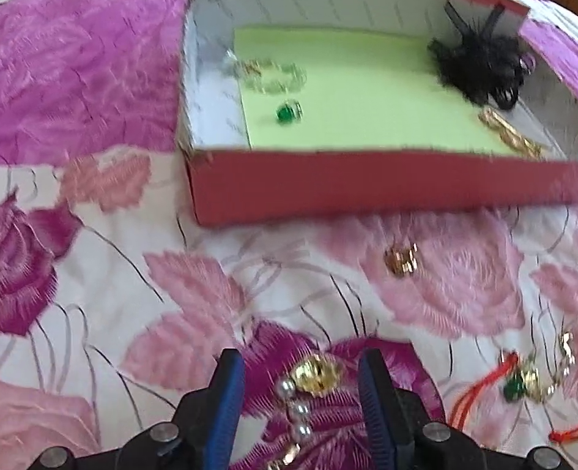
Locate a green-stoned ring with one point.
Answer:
(289,113)

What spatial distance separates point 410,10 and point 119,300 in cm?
27.7

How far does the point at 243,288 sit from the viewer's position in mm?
150

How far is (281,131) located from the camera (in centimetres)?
20.9

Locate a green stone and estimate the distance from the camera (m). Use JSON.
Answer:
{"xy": [513, 388], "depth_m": 0.133}

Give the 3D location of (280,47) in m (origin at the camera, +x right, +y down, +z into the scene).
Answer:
(-0.007, -0.138, 0.252)

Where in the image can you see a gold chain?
[512,133]

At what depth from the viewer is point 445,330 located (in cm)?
14.6

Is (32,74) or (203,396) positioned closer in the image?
(203,396)

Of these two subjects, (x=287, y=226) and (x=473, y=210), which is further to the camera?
(x=473, y=210)

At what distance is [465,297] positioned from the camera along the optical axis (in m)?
0.158

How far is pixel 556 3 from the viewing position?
54.61 inches

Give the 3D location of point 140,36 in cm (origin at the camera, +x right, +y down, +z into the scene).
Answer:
(-12.3, -16.7, 26.4)

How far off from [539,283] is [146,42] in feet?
1.050

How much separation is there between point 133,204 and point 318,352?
0.108 m

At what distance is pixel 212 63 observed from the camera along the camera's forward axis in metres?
0.252

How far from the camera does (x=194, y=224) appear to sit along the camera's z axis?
166mm

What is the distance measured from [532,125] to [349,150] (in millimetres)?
225

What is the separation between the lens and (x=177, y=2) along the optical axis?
0.307m

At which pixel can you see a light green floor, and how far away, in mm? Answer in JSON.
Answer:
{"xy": [370, 108], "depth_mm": 232}

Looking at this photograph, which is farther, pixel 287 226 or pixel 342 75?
pixel 342 75
